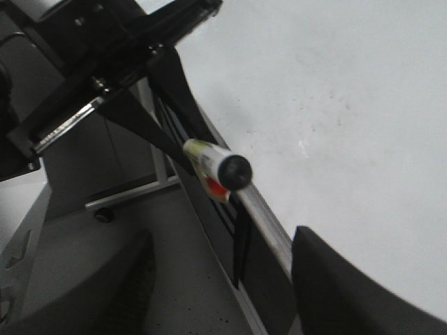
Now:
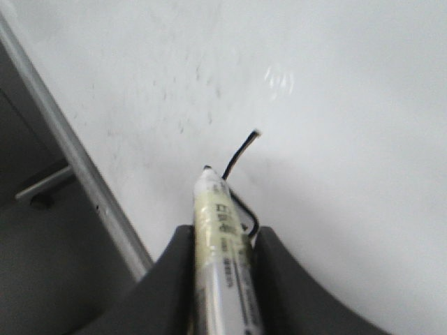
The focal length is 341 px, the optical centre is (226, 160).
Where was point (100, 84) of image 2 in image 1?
[247, 98]
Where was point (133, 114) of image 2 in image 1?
[272, 119]
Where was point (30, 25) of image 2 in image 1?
[191, 56]
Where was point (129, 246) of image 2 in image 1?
[256, 209]
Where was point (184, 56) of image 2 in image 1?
[323, 82]
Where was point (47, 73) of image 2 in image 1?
[200, 89]
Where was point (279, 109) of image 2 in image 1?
[395, 118]
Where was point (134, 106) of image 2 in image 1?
[274, 113]
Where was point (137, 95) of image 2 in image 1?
[279, 106]
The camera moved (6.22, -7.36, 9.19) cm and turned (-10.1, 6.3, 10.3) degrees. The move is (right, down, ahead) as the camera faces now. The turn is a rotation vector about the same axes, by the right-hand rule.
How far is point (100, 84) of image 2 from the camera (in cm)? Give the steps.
In image 1: (247, 98)
Lens distortion: small
Without the rotation = (247, 98) rotated by (10.1, -6.3, -10.3) degrees = (192, 34)
Shift in x = 192 - 100 = 92 px
Pixels from centre = 192 - 226 = -34 px
Depth = (focal length * move right - pixels from centre * move ahead) / shift = (341 * 6.22 - (-34) * 9.19) / 92 = (2121.02 - (-312.46)) / 92 = 2433.48 / 92 = 26.5 cm
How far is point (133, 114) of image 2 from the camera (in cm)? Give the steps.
In image 1: (272, 119)
Lens distortion: small
Without the rotation = (272, 119) rotated by (10.1, -6.3, -10.3) degrees = (222, 52)
Shift in x = 222 - 133 = 89 px
Pixels from centre = 222 - 226 = -4 px
Depth = (focal length * move right - pixels from centre * move ahead) / shift = (341 * 6.22 - (-4) * 9.19) / 89 = (2121.02 - (-36.76)) / 89 = 2157.78 / 89 = 24.2 cm
